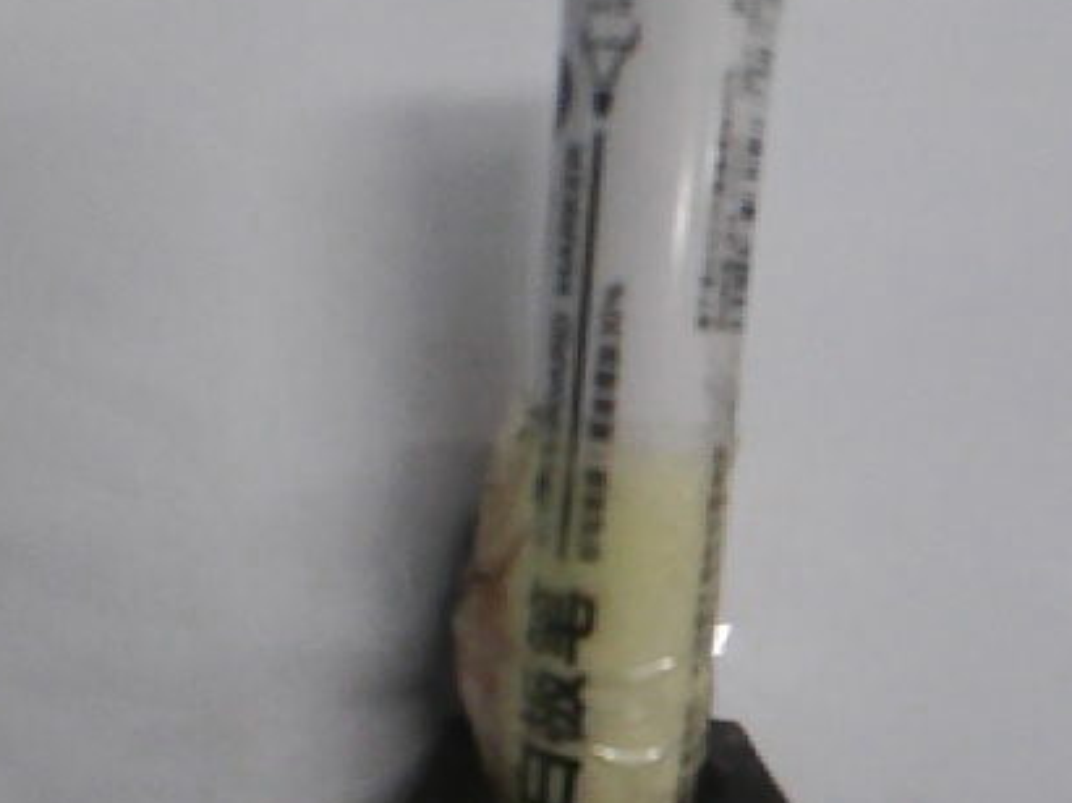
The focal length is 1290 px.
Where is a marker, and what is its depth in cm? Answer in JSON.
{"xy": [634, 401], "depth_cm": 9.1}
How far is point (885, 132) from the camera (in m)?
0.12
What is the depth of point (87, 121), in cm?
10.6
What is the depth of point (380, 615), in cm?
11.3
